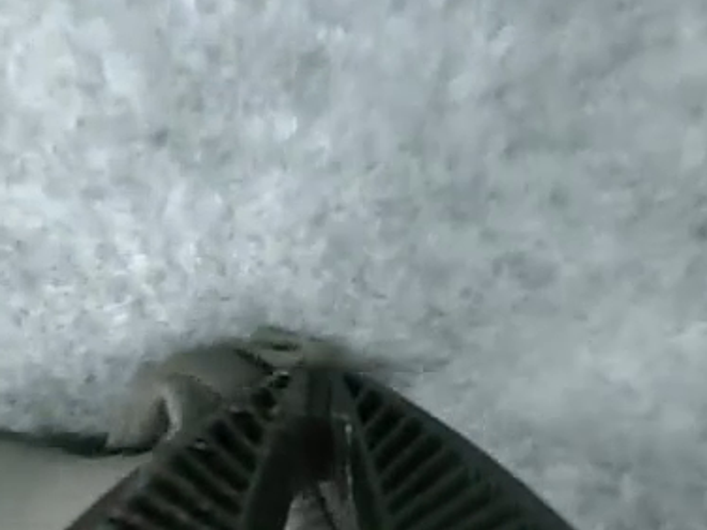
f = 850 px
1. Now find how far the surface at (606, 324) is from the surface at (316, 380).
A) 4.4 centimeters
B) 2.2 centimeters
A)
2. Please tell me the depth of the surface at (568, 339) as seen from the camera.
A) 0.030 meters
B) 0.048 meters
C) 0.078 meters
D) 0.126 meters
D)
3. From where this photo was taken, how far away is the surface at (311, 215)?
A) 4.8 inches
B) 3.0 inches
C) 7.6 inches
A)
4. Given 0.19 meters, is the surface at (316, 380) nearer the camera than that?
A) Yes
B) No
A)
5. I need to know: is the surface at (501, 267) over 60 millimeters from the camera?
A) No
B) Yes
B)
